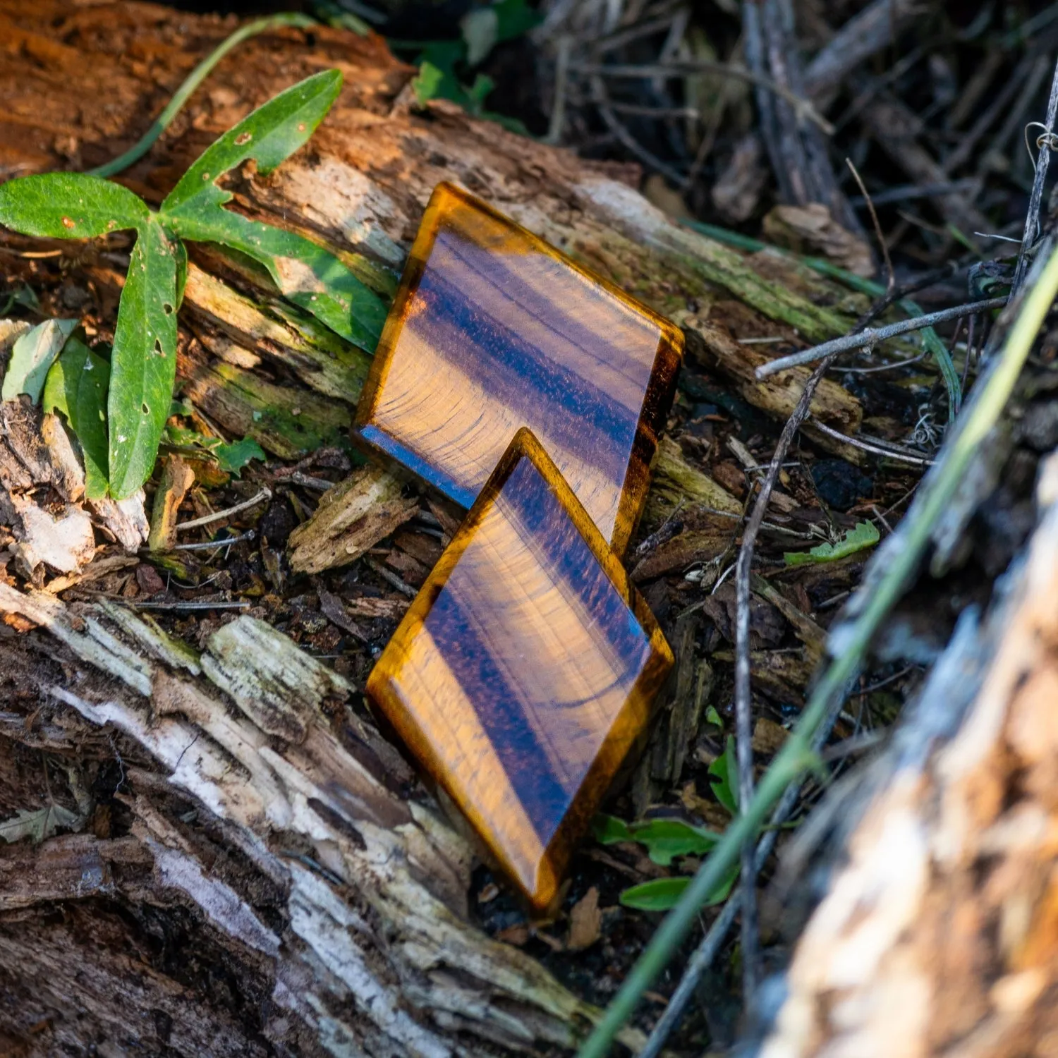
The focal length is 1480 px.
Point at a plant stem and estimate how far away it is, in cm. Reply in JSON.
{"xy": [194, 84], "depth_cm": 20.0}
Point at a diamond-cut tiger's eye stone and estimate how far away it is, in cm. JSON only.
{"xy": [524, 666], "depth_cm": 15.3}
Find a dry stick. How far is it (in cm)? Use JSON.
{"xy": [745, 675], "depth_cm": 14.9}
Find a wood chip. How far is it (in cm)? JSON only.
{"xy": [350, 520], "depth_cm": 17.1}
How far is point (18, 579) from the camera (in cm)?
16.9
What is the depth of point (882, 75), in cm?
24.3
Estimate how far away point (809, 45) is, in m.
0.242
